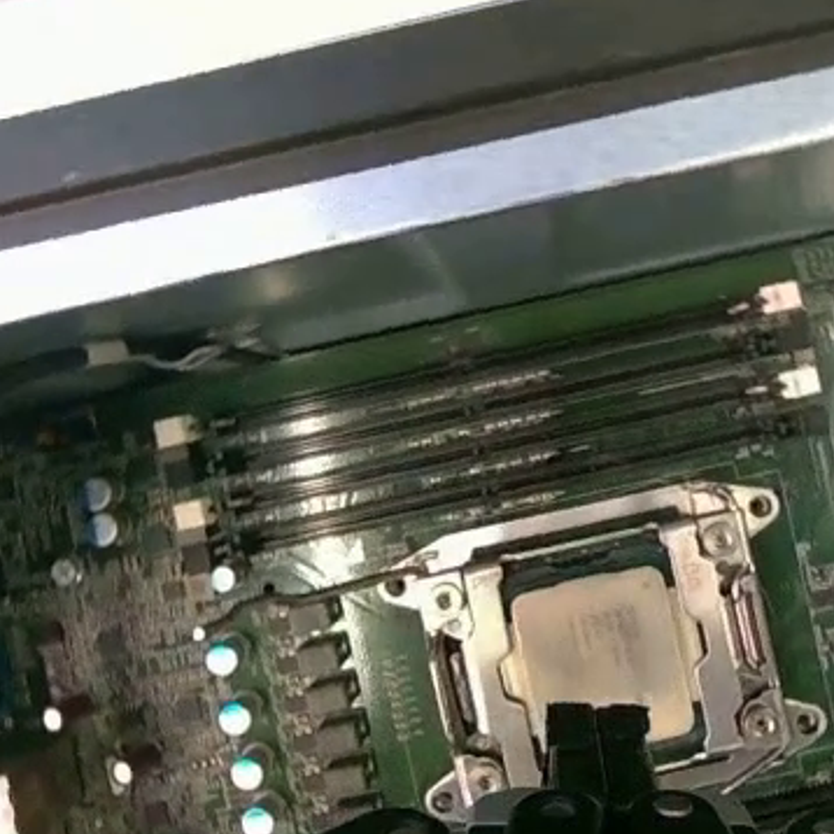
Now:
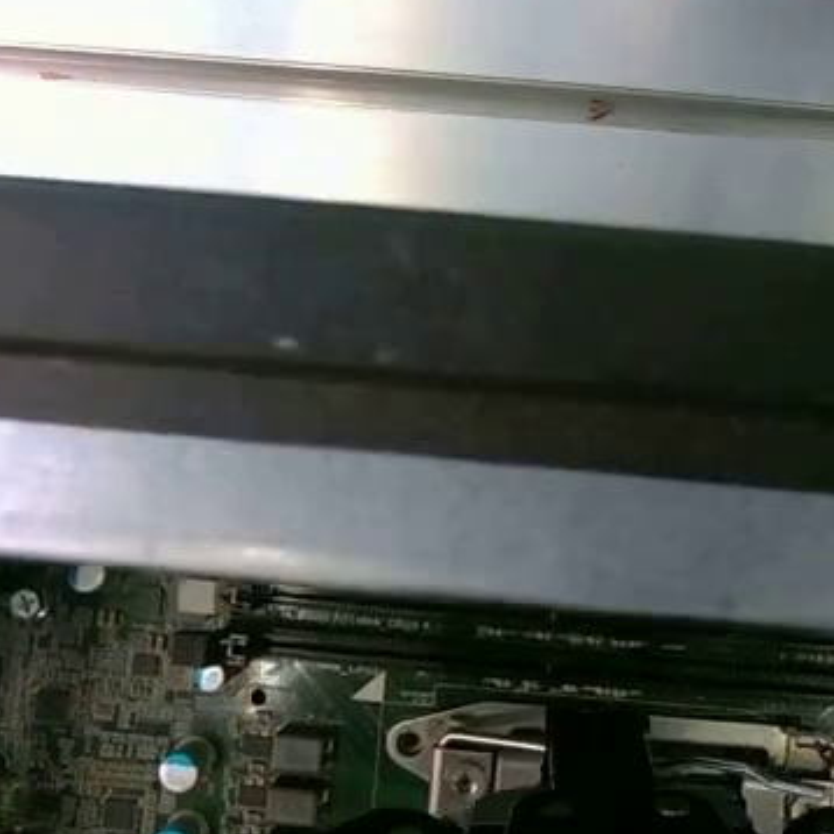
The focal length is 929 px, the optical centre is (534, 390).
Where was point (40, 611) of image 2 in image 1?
[77, 575]
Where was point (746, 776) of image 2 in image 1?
[663, 527]
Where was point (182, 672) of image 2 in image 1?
[200, 582]
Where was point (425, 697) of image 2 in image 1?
[397, 547]
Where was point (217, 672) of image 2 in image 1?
[227, 572]
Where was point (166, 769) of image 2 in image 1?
[212, 659]
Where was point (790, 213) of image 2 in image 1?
hidden
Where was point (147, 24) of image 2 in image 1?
[12, 89]
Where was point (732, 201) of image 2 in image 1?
hidden
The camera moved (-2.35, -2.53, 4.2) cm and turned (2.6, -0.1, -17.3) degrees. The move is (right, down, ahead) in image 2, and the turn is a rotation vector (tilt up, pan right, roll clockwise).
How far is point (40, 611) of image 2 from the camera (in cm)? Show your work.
Same point in image 1: (77, 575)
Lens distortion: small
Corrected for the turn = (77, 575) rotated by (-2.6, 0.1, 17.3) degrees = (35, 473)
Parallax in y = 473 - 611 = -138 px
Pixels from centre = 473 - 390 = 83 px
Depth = (focal length · move down - pixels from centre · move ahead) / parallax = (929 · (-2.53) - 83 · 4.2) / (-138) = (-2350.37 - 348.6) / (-138) = -2698.97 / (-138) = 19.6 cm
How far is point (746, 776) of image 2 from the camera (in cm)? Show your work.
Same point in image 1: (663, 527)
Lens distortion: small
Corrected for the turn = (663, 527) rotated by (-2.6, 0.1, 17.3) degrees = (612, 603)
Parallax in y = 603 - 776 = -173 px
Pixels from centre = 603 - 390 = 213 px
Depth = (focal length · move down - pixels from centre · move ahead) / parallax = (929 · (-2.53) - 213 · 4.2) / (-173) = (-2350.37 - 894.6) / (-173) = -3244.97 / (-173) = 18.8 cm
